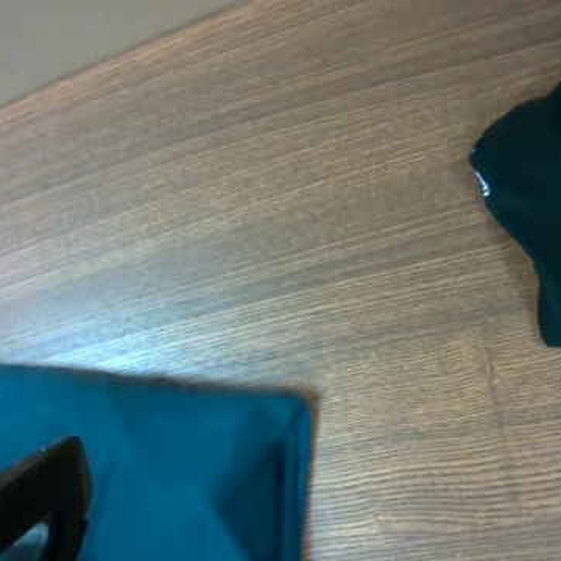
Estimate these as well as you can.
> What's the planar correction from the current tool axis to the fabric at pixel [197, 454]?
Left by 9.0 cm / down by 15.4 cm.
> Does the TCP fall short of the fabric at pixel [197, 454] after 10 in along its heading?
Nope.
